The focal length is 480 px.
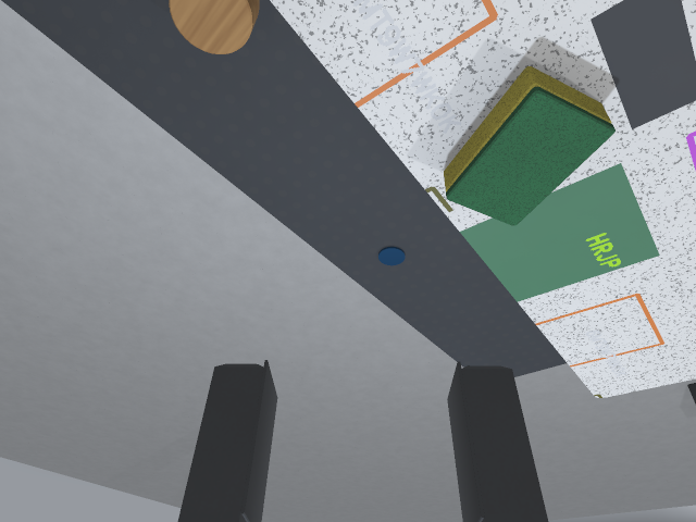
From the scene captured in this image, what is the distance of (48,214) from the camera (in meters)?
1.613

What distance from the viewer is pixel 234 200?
1516 mm

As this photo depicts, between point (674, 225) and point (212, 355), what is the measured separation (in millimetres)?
2176

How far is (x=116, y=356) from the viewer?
2353 millimetres

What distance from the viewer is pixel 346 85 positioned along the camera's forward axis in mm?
285

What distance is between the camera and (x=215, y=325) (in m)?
2.088

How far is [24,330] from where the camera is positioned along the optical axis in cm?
221.0

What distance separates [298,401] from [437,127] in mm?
2506

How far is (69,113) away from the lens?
1304 mm

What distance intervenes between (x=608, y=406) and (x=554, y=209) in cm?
254.1

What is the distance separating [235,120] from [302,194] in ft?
0.237

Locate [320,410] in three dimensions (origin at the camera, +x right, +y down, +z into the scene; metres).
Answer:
(-0.155, 0.836, 2.711)

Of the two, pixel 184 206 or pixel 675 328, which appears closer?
pixel 675 328

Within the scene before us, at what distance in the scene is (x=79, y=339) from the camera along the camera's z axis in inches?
88.59

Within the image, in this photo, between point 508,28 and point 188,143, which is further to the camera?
point 188,143

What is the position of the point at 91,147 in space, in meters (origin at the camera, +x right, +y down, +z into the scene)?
(-0.733, -0.325, 1.387)
